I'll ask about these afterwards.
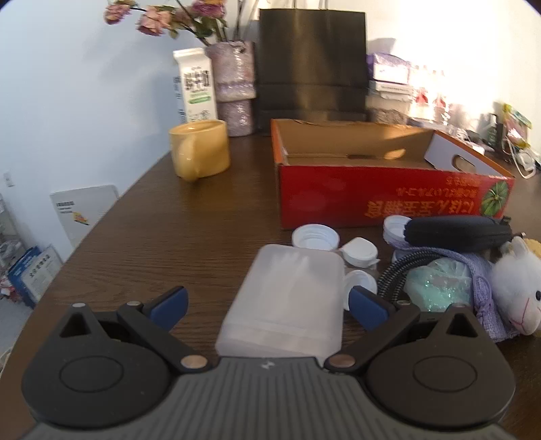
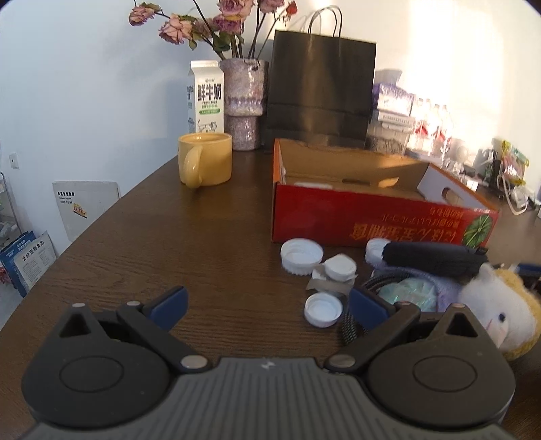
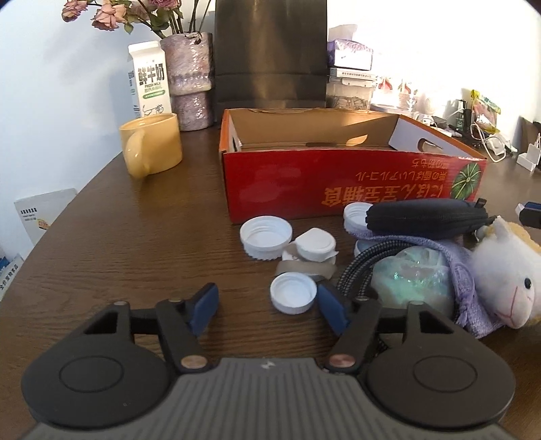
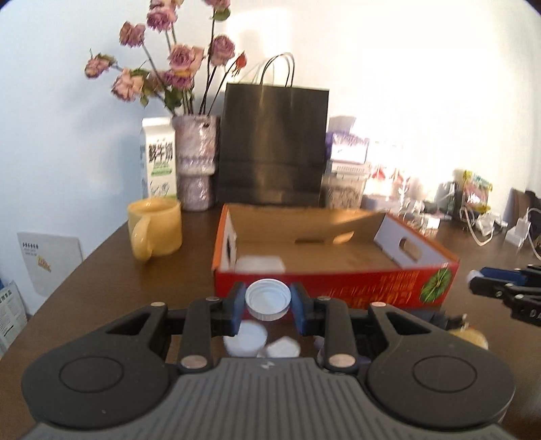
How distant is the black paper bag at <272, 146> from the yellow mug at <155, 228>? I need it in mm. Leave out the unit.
348
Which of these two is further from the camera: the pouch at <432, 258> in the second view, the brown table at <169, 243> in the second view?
brown table
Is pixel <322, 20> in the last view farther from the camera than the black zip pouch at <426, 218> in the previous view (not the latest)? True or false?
true
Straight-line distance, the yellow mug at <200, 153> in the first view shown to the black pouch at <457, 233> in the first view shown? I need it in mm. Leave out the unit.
341
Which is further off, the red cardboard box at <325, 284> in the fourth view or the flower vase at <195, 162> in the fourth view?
flower vase
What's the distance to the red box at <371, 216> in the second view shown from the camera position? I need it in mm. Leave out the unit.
257
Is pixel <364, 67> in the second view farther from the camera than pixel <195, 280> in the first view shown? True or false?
true
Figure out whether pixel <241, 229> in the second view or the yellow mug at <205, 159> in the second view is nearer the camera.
pixel <241, 229> in the second view
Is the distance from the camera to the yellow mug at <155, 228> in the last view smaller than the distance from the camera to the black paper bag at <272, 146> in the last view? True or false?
true
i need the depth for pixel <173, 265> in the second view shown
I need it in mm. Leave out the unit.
240
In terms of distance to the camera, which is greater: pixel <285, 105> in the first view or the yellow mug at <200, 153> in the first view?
pixel <285, 105> in the first view
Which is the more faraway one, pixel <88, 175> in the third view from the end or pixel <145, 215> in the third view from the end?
pixel <88, 175> in the third view from the end
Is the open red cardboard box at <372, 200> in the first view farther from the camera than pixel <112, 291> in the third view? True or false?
true
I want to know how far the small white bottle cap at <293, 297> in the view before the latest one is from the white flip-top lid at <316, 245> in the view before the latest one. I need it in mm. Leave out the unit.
43
